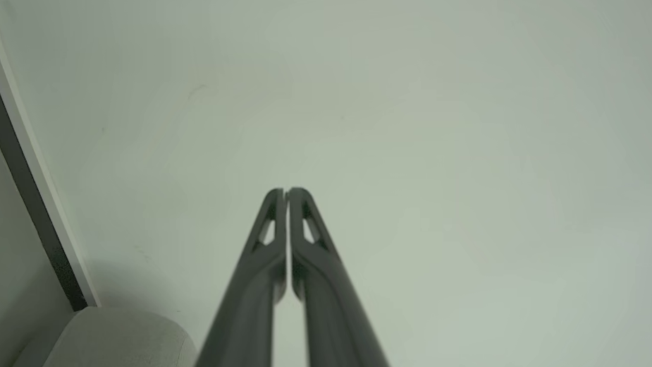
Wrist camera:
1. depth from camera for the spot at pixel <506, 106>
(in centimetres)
62.1 centimetres
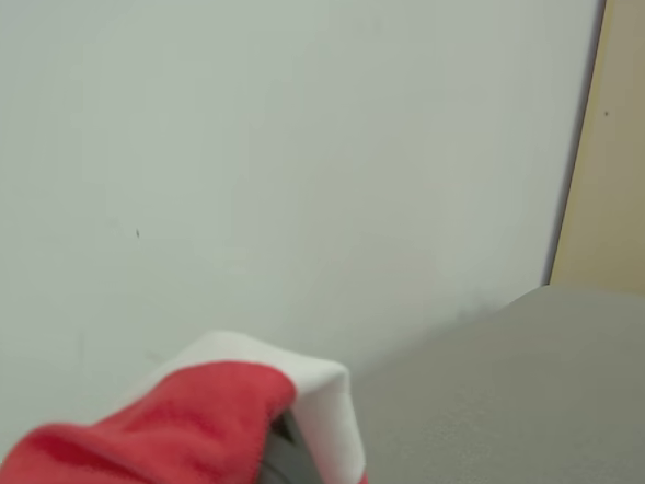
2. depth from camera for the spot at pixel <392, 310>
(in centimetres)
106.7 centimetres
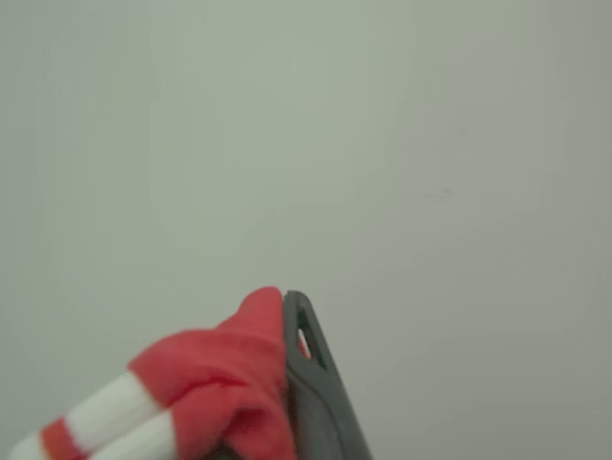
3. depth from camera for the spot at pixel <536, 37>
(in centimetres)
73.7 centimetres
